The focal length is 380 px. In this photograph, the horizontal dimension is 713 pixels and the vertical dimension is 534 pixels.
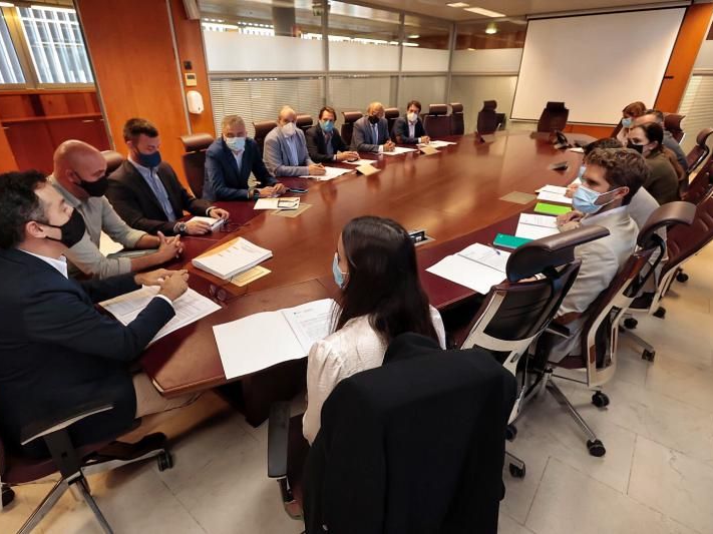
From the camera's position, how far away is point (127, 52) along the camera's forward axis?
3916mm

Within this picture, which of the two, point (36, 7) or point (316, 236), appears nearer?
point (316, 236)

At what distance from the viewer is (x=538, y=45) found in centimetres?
737

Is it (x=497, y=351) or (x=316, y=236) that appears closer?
(x=497, y=351)

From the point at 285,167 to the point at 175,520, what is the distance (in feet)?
8.68

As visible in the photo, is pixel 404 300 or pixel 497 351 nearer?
pixel 404 300

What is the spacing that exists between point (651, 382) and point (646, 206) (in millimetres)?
997

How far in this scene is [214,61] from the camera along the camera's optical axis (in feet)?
15.1

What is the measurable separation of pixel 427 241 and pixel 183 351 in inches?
52.0

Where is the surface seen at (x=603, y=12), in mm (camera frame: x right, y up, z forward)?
(4128, 4282, 6608)

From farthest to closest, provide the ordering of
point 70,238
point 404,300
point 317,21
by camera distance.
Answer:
point 317,21 > point 70,238 > point 404,300

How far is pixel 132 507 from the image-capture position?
1.50m

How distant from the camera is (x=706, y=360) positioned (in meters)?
2.41

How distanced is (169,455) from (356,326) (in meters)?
1.32

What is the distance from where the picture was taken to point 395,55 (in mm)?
7142

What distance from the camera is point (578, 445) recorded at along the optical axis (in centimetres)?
184

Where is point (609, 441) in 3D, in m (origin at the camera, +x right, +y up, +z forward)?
(1.19, -0.82, 1.86)

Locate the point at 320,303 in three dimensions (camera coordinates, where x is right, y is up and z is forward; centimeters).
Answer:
(-14, -14, 146)

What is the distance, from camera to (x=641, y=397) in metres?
2.12

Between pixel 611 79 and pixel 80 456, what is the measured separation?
8.70 metres

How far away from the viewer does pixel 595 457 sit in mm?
1784

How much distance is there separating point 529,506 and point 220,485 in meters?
1.27

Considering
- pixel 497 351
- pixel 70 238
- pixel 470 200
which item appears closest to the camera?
pixel 70 238
